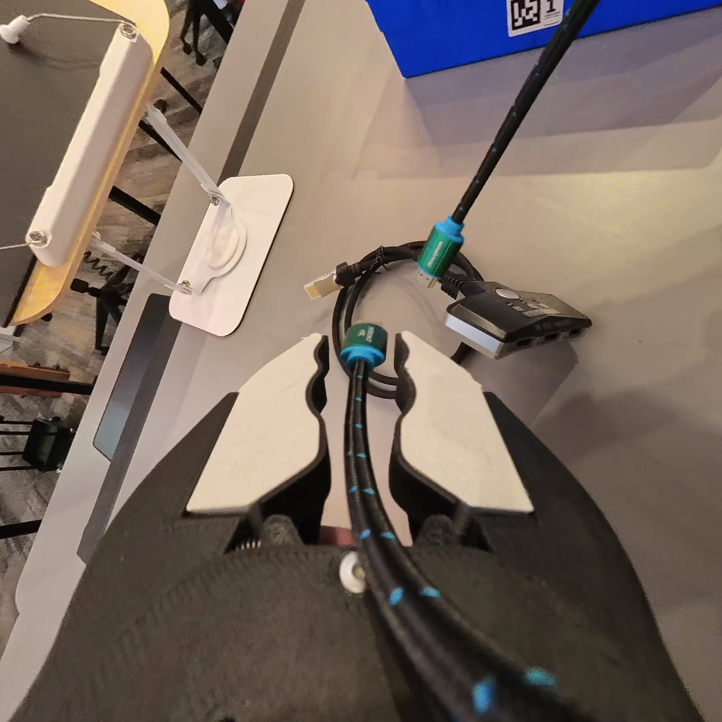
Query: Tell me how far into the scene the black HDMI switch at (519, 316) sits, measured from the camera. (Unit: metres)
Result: The black HDMI switch at (519, 316) sits about 0.163 m away.
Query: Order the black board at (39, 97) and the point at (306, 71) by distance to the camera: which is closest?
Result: Closer: the black board at (39, 97)
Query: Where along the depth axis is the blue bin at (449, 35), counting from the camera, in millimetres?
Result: Its depth is about 280 mm.
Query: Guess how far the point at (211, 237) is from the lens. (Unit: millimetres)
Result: 428 mm, roughly.
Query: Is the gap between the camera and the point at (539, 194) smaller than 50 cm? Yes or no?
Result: Yes
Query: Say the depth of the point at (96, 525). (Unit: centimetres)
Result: Roughly 41.7 cm from the viewpoint.
